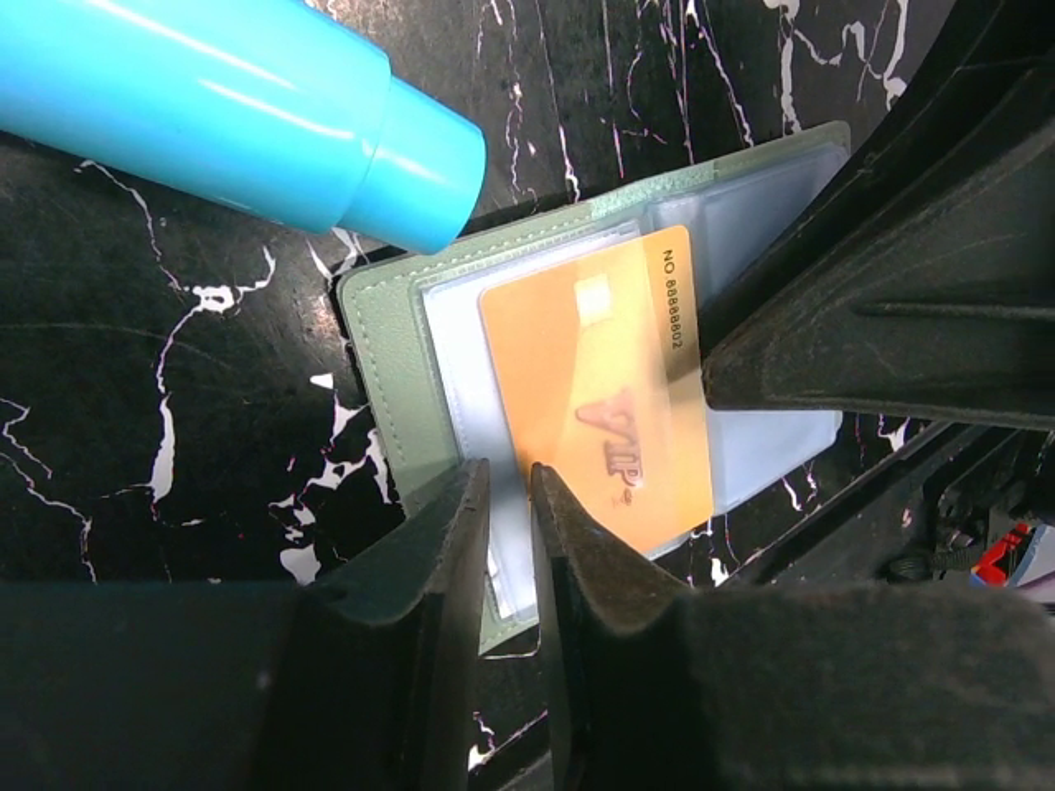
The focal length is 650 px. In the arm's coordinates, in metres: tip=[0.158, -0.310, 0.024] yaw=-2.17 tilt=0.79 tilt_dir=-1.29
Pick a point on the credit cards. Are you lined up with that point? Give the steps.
Credit cards: at (602, 388)
Spot straight below the gripper: (502, 476)
Gap right in the picture ≈ 0.024 m
Gap up in the picture ≈ 0.019 m
Picture right, in the arm's axes = (cos(yaw), sin(yaw)) = (cos(-2.17), sin(-2.17)) = (-0.564, -0.826)
Picture up, in the arm's axes = (-sin(yaw), cos(yaw)) = (0.826, -0.564)
Move = gap right × picture right + gap up × picture up = 0.024 × (-0.564, -0.826) + 0.019 × (0.826, -0.564) = (0.002, -0.031) m
Goal = tip + move = (0.158, -0.310) + (0.002, -0.031) = (0.160, -0.341) m
Length of the move = √(0.002² + (-0.031)²) = 0.031 m
Lined up (within 0.02 m)? 0.031 ≥ 0.02, so no
